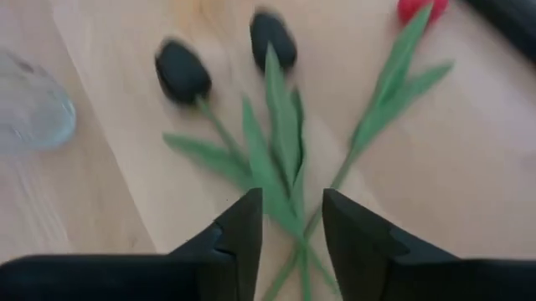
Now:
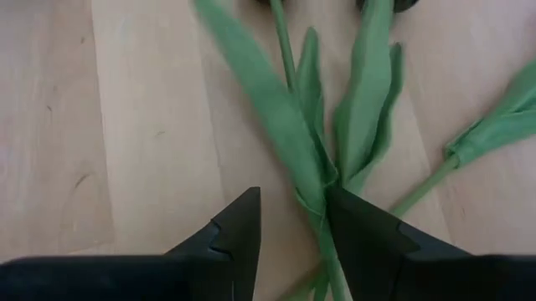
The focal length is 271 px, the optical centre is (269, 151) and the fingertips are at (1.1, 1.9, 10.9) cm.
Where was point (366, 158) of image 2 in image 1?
[299, 164]
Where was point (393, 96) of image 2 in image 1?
[301, 123]
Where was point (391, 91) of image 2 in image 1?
[300, 118]
